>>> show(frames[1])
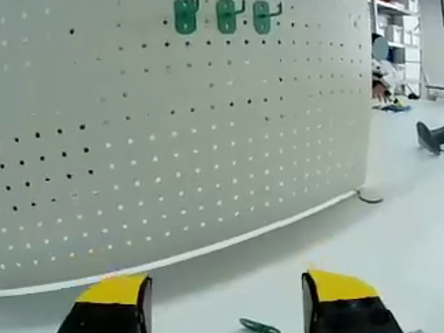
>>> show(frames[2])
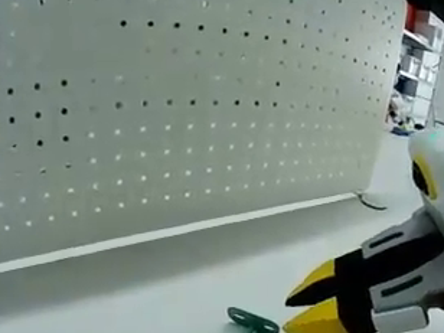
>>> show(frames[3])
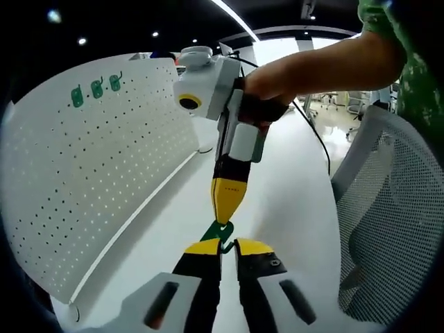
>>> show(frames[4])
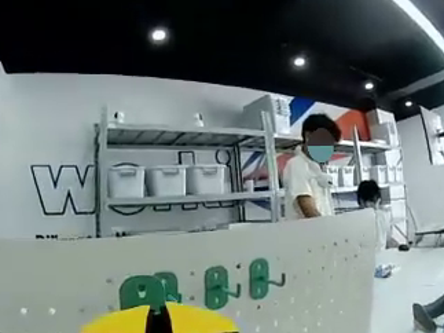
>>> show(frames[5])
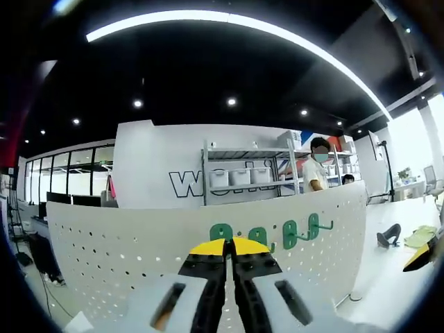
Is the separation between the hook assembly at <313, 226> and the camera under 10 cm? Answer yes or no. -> no
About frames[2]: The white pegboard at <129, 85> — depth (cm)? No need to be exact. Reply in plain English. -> Around 27 cm.
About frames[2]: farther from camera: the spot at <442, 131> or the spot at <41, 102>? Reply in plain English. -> The spot at <41, 102> is further.
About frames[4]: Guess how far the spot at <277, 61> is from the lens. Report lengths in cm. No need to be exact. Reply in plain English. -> Somewhere near 332 cm.
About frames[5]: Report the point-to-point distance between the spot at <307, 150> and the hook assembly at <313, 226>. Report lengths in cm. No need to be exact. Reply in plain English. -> The distance is about 277 cm.
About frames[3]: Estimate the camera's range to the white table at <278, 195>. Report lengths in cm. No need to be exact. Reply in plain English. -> Maybe 27 cm.
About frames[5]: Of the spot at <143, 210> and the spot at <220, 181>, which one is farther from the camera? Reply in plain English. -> The spot at <220, 181> sits farther back.
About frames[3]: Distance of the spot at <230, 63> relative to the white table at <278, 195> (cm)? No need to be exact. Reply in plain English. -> Roughly 23 cm in a straight line.
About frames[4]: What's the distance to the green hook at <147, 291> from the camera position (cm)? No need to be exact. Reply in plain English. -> 14 cm or so.
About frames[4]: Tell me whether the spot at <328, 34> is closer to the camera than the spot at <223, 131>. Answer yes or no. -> no
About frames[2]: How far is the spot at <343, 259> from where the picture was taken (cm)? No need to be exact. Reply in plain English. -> Looks like 20 cm.
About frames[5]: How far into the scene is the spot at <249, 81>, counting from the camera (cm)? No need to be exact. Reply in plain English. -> It's roughly 217 cm from the lens.
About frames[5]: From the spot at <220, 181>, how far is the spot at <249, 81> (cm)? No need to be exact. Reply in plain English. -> My estimate is 175 cm.
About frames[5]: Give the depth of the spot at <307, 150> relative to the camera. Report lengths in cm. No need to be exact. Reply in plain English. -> Maybe 252 cm.
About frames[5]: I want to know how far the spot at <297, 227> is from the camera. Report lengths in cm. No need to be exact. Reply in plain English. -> The camera is 19 cm from the spot at <297, 227>.
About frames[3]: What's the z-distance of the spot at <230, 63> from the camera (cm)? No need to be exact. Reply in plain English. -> Roughly 13 cm from the viewpoint.
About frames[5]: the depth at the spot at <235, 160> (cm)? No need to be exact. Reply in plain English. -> The camera is 279 cm from the spot at <235, 160>.
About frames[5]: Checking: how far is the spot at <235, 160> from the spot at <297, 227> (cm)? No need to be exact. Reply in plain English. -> It comes to 262 cm.
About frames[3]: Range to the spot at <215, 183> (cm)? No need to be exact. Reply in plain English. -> The spot at <215, 183> sits about 14 cm away.
